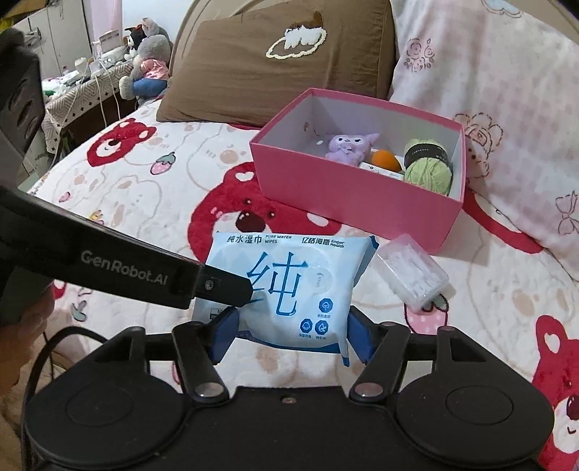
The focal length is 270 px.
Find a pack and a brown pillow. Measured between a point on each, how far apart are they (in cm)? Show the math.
Pack: pixel (290, 286), depth ~ 14.1 cm
Brown pillow: pixel (282, 62), depth ~ 47.2 cm
Difference in the image plane ~ 41.9 cm
Depth difference = 47.2 - 14.1 = 33.1 cm
Straight-line distance = sqrt(difference in the image plane**2 + depth difference**2) = sqrt(41.9**2 + 33.1**2) = 53.4 cm
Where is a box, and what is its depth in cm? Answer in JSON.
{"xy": [355, 203], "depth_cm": 34.1}
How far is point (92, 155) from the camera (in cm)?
60.3
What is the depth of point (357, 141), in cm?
43.9
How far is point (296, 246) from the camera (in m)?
0.151
